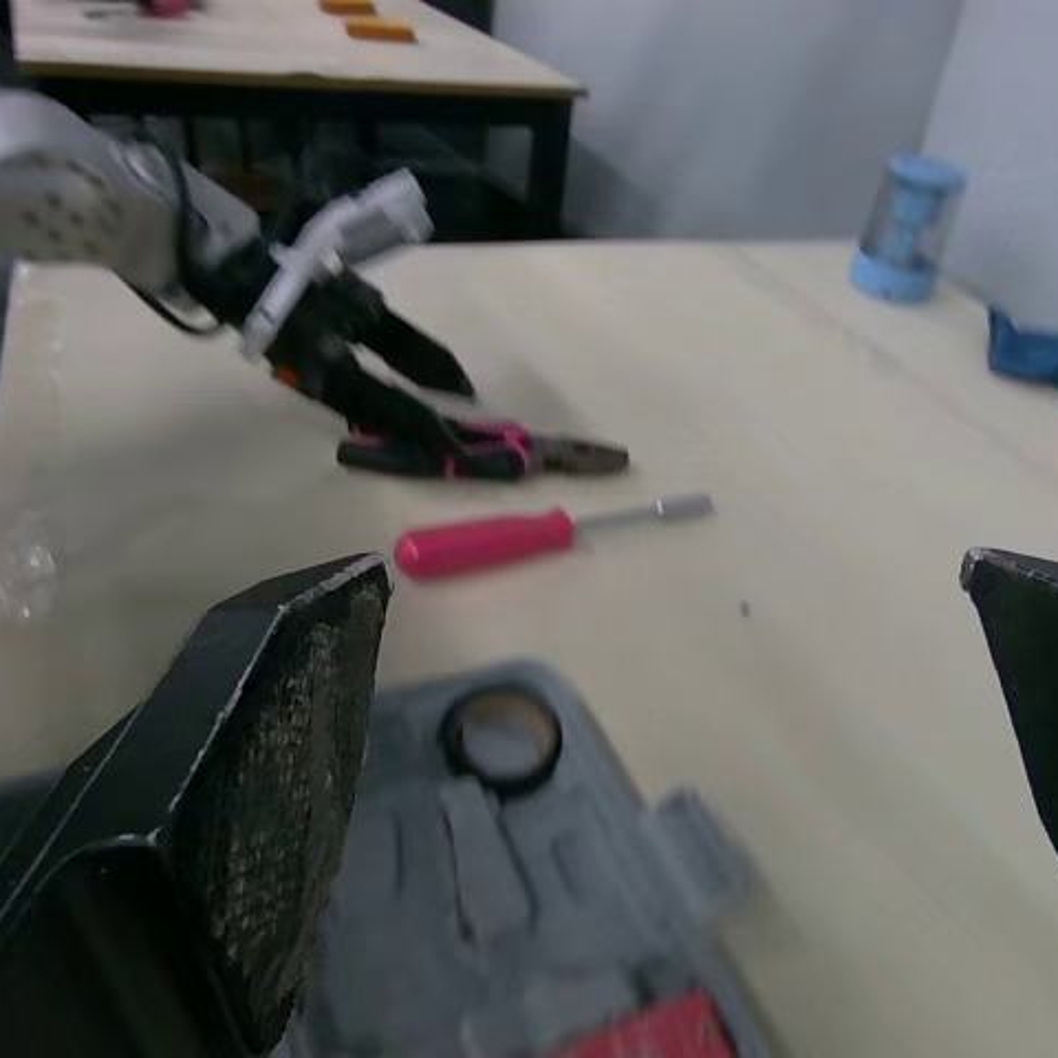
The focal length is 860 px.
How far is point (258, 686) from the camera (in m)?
0.07
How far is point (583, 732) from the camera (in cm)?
30.9
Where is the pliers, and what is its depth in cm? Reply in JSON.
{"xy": [490, 450], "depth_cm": 44.8}
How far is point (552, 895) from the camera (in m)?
0.27
